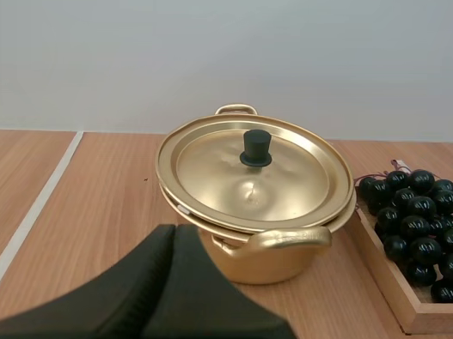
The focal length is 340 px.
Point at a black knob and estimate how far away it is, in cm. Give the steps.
Pixel: (255, 156)
Edges: (255, 130), (255, 166)
Size in the image = 166 - 130 = 36 px
True size ~ 3.1 cm
Depth = focal length * true size / size in the image = 340 * 3.1 / 36 = 29.3 cm
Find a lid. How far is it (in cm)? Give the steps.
Pixel: (252, 173)
Edges: (166, 137), (341, 210)
Size in the image = sqrt((341 - 166)**2 + (210 - 137)**2) = 190 px
True size ~ 16.5 cm
Depth = focal length * true size / size in the image = 340 * 16.5 / 190 = 29.5 cm
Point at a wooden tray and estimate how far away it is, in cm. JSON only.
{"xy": [418, 315], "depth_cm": 23.3}
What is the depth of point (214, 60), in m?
0.44
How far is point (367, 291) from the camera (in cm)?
27.3
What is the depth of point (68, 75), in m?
0.44
